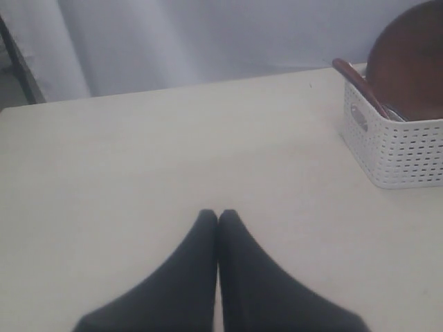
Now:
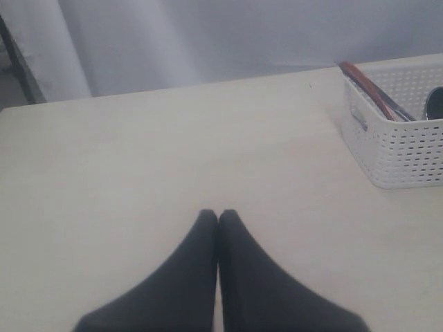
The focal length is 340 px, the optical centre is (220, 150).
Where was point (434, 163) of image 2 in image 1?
[434, 163]
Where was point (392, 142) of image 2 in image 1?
[393, 142]
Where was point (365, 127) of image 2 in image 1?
[365, 127]
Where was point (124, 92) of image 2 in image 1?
[124, 92]
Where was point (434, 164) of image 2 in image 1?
[434, 164]
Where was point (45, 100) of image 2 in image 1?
[44, 100]
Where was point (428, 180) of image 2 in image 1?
[429, 181]
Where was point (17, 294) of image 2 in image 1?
[16, 295]
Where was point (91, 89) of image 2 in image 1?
[90, 89]
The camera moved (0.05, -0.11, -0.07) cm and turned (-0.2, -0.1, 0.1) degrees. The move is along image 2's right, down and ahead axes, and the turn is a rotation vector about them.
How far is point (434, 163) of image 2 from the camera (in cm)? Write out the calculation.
Match in image 1: (434, 163)
Lens distortion: small
Without the rotation = (434, 163) rotated by (0.2, 0.1, -0.1) degrees = (435, 161)
Disparity in y = 161 - 163 = -2 px, too small to triangulate
Depth: about 35.4 cm
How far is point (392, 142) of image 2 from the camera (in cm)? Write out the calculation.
Match in image 1: (393, 142)
Lens distortion: small
Without the rotation = (393, 142) rotated by (0.2, 0.1, -0.1) degrees = (394, 141)
Disparity in x = 394 - 392 = 2 px, too small to triangulate
Depth: about 34.6 cm
